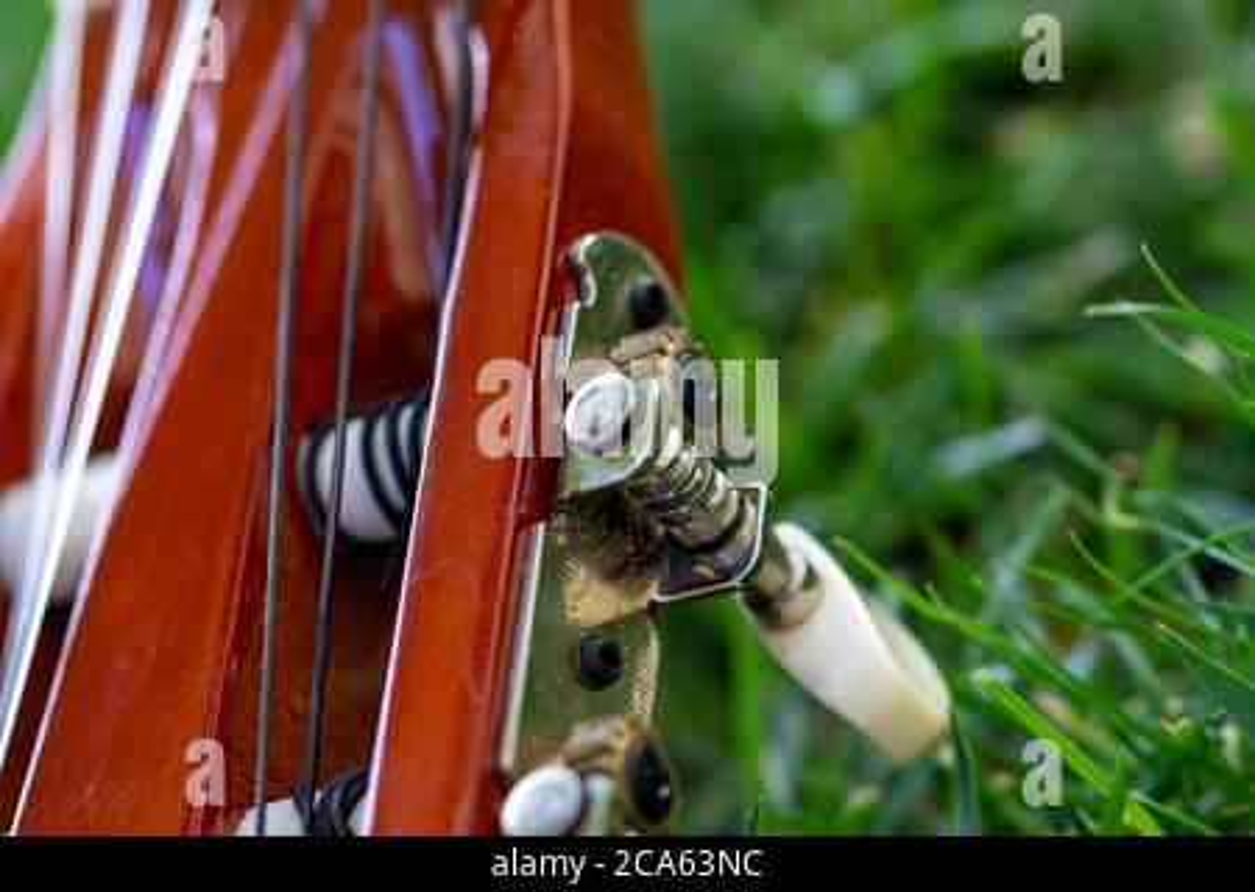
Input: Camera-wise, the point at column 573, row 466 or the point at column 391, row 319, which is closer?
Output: point at column 573, row 466
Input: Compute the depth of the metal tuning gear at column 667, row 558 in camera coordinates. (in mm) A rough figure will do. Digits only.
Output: 229
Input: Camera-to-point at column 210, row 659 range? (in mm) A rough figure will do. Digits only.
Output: 234
